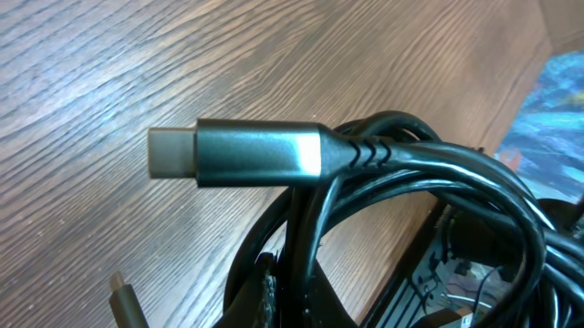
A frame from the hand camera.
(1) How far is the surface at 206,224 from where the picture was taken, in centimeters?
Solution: 25.4 cm.
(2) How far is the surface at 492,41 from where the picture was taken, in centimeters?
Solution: 51.4 cm.
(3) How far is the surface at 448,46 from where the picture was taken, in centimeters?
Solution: 44.3 cm.
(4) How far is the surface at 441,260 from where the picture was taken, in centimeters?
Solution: 38.7 cm.
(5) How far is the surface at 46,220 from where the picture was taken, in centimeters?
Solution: 19.6 cm.
